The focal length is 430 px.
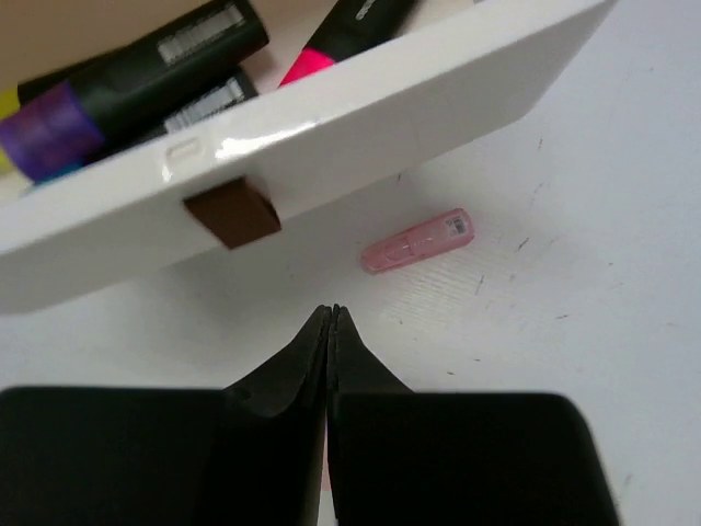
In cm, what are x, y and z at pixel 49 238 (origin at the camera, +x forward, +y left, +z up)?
(11.6, 8.2, 0.8)

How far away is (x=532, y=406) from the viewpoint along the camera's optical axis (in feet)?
0.110

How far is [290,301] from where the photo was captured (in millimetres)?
333

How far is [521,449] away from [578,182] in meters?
0.343

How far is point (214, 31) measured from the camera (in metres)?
0.159

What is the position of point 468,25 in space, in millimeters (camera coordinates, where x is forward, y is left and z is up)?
(109, -30, 63)

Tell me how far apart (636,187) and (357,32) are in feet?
0.874

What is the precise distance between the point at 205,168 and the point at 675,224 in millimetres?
345

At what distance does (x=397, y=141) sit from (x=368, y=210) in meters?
0.192

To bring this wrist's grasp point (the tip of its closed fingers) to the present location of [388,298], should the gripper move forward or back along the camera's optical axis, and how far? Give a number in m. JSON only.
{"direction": "forward", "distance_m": 0.178}

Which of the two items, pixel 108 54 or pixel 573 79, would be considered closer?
pixel 108 54

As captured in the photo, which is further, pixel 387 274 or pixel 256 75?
pixel 387 274

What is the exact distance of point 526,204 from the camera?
1.066 feet

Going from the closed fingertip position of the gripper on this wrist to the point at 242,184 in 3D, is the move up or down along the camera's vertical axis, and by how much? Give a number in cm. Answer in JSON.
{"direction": "up", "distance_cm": 4.1}

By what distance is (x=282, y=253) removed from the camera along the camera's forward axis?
1.107 feet

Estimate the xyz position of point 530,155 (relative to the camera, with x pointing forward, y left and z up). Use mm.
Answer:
(328, -138, 88)

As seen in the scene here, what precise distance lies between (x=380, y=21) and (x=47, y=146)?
5.19 inches

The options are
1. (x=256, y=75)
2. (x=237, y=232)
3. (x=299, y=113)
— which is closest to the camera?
(x=299, y=113)

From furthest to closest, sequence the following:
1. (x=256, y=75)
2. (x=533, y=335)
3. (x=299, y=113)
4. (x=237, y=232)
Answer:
(x=533, y=335), (x=256, y=75), (x=237, y=232), (x=299, y=113)

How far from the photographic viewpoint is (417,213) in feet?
1.086

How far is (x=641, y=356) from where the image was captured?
1.009 feet

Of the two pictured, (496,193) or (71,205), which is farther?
(496,193)

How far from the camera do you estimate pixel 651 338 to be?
0.308 metres

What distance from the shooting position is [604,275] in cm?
31.5

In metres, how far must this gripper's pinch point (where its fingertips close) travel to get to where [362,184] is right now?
0.056

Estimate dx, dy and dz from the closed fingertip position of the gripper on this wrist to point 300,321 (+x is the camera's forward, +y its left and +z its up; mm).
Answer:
(182, 32, -24)

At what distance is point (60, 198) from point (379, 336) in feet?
0.799
